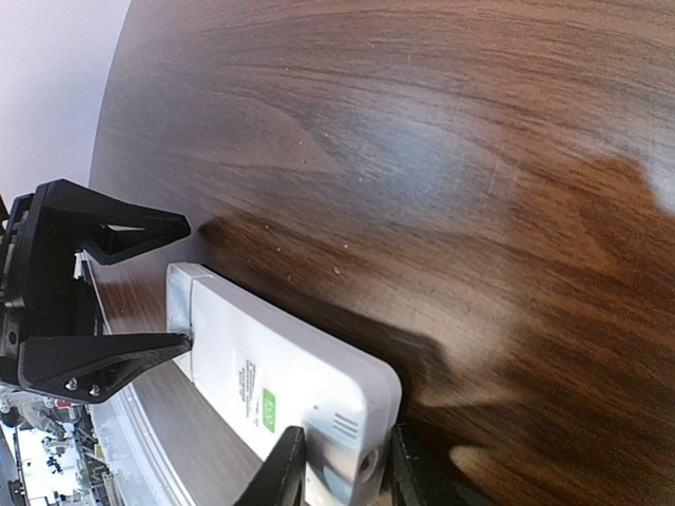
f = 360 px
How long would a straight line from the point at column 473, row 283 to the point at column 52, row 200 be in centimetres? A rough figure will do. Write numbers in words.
nineteen centimetres
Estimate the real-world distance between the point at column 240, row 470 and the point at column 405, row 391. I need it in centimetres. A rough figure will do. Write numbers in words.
twelve centimetres
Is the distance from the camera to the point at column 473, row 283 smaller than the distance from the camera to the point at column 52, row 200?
yep
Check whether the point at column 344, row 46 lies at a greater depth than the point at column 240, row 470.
nope
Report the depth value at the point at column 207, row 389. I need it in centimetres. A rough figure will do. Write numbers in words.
fourteen centimetres
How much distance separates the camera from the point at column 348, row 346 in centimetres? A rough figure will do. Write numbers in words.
ten centimetres
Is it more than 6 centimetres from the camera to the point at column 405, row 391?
yep
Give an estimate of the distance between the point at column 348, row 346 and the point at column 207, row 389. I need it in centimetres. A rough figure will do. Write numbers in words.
eight centimetres
